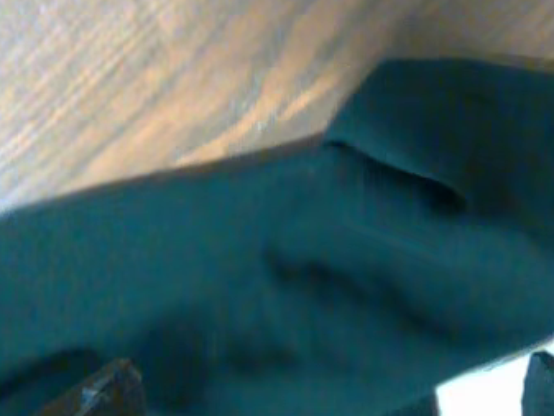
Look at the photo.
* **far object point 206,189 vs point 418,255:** Point 206,189
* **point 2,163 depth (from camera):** 31.5 centimeters
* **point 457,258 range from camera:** 20.6 centimeters
